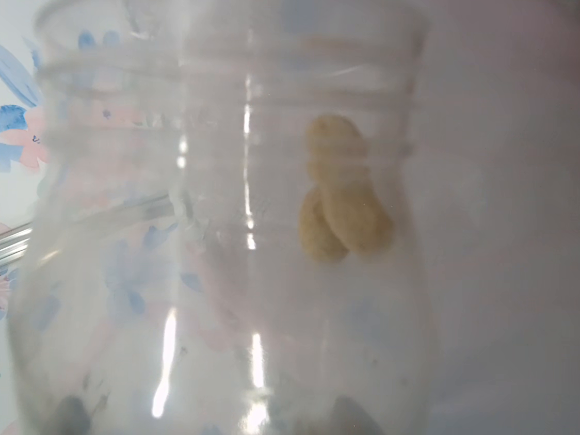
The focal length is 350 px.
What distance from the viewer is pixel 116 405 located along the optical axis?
270 mm

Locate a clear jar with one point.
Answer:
(223, 221)

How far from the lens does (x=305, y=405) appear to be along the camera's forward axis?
1.010 ft

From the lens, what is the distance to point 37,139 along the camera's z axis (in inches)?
16.49

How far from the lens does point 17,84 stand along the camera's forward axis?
36.9 cm

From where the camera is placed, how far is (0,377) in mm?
362
